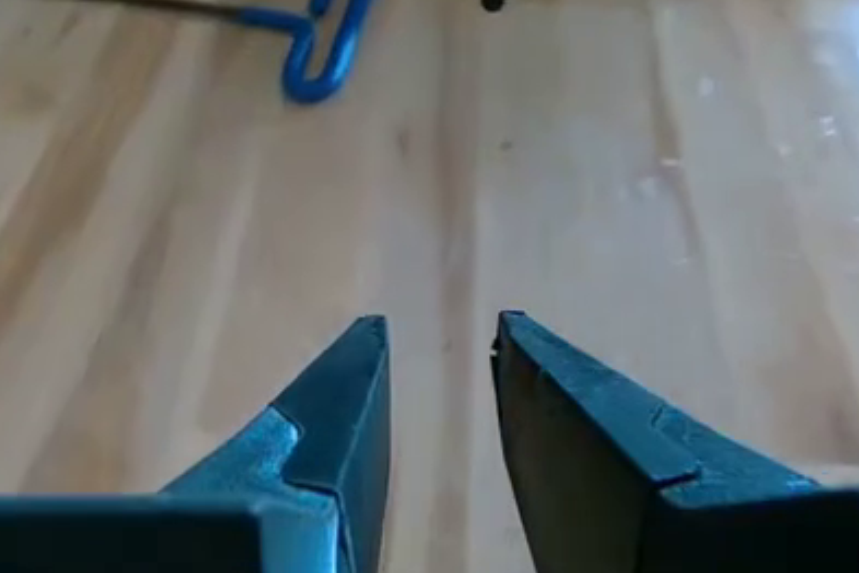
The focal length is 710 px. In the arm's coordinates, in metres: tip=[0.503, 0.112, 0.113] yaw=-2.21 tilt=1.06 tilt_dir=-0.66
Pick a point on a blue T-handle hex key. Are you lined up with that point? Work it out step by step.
Blue T-handle hex key: at (307, 88)
Where the gripper would land, going straight down: (402, 558)
Error right in the image ≈ -0.039 m
Error up in the image ≈ 0.189 m
Image right, in the arm's axes = (cos(yaw), sin(yaw)) = (cos(-2.21), sin(-2.21)) = (-0.597, -0.803)
Image up, in the arm's axes = (-sin(yaw), cos(yaw)) = (0.803, -0.597)
Move = error right × image right + error up × image up = -0.039 × (-0.597, -0.803) + 0.189 × (0.803, -0.597) = (0.175, -0.082) m
Goal = tip + move = (0.503, 0.112) + (0.175, -0.082) = (0.678, 0.030) m
Length of the move = √(0.175² + (-0.082)²) = 0.193 m
Lined up (within 0.02 m)? 0.193 ≥ 0.02, so no
